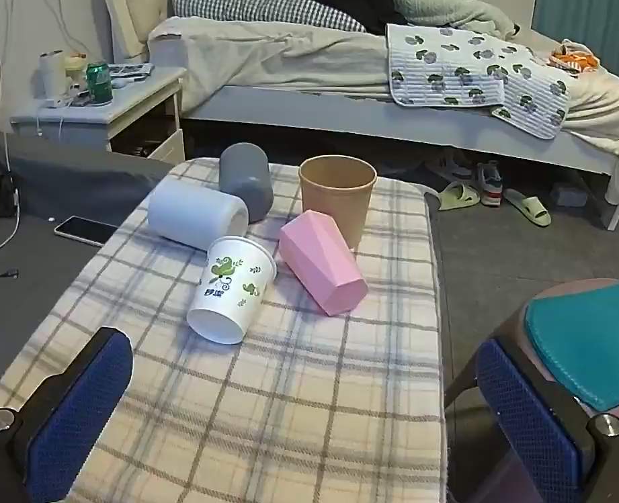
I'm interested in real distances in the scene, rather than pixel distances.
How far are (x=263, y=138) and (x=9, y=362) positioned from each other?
1328mm

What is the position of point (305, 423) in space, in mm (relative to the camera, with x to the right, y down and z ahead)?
(-3, 138, 312)

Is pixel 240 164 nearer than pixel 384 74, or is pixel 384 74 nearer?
pixel 240 164

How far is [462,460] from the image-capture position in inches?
29.93

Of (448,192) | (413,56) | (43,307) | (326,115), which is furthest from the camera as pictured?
(448,192)

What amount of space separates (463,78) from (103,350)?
1380 mm

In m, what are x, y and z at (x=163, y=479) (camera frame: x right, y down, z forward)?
(-0.106, 0.172, 0.261)

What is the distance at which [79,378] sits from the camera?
82mm

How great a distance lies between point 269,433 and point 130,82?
1.158 metres

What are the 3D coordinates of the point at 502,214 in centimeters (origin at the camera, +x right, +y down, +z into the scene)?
(75.8, -13.3, 150.1)

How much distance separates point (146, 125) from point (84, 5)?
523 millimetres

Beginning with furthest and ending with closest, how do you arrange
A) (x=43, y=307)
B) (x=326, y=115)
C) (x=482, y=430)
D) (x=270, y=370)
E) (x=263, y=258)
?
(x=326, y=115) > (x=482, y=430) > (x=43, y=307) > (x=263, y=258) > (x=270, y=370)

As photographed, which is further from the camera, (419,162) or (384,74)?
(419,162)

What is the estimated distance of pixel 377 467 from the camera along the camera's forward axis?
0.923 ft

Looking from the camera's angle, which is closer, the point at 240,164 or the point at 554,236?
the point at 240,164

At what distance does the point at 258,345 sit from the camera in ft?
1.226

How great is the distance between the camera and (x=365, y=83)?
1298 millimetres

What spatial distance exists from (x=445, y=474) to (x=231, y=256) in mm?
261

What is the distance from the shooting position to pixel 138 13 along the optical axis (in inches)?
49.97

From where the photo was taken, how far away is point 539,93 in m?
1.175

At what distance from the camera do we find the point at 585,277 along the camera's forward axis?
1.221 metres

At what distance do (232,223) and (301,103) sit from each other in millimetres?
1022

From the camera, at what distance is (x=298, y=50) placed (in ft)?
4.174
